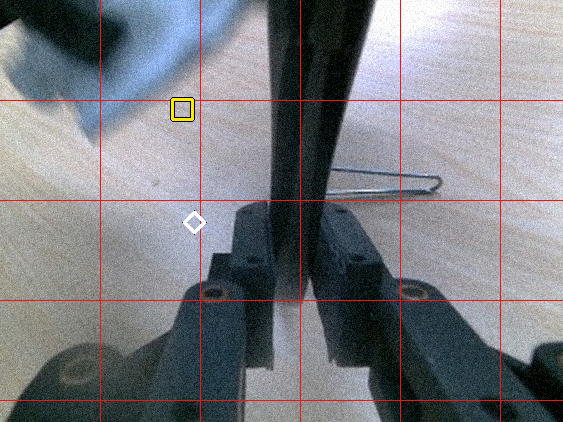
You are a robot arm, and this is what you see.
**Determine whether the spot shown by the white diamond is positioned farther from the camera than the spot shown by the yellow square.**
Nope

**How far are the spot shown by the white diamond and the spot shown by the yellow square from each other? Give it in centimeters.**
11.6cm

